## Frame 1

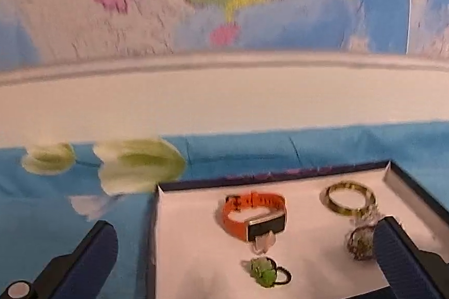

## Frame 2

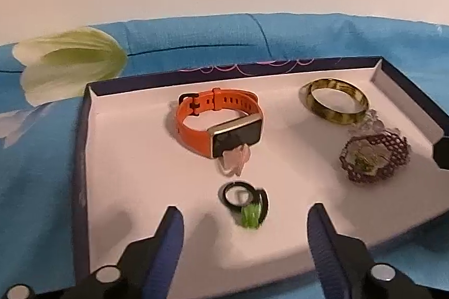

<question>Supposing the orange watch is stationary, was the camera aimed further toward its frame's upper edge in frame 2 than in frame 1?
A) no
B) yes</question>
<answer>A)</answer>
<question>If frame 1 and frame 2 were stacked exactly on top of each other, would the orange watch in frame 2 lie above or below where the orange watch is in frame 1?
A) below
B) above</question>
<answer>B)</answer>
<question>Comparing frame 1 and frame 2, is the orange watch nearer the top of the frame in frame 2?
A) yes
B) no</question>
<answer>A)</answer>
